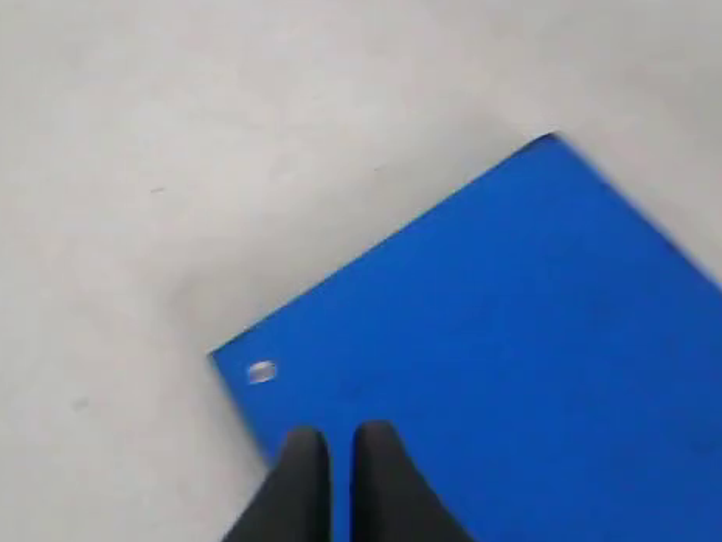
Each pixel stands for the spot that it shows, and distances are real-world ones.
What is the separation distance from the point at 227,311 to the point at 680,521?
175 millimetres

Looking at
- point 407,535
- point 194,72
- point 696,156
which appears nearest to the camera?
point 407,535

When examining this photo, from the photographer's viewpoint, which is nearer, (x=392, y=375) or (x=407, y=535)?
(x=407, y=535)

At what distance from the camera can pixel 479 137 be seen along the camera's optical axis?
0.322 metres

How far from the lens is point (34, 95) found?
0.386 metres

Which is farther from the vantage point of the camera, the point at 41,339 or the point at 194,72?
the point at 194,72

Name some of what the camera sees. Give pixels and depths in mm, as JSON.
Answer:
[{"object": "binder", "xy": [586, 356], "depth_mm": 255}]

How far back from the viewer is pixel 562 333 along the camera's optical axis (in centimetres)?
26.0

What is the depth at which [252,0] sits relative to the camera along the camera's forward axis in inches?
15.24

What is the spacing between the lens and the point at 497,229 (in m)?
0.282

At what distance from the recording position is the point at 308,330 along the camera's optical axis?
27.1cm

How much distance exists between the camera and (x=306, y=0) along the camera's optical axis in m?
0.379

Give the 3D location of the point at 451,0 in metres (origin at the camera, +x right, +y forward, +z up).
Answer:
(0.042, 0.360, 0.126)

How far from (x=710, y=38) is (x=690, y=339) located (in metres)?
0.144

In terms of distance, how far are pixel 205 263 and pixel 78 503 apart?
105 millimetres

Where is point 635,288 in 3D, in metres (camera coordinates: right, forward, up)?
(0.093, 0.264, -0.006)

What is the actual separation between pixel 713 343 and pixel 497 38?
0.166m

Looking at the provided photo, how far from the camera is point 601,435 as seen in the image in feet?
0.798
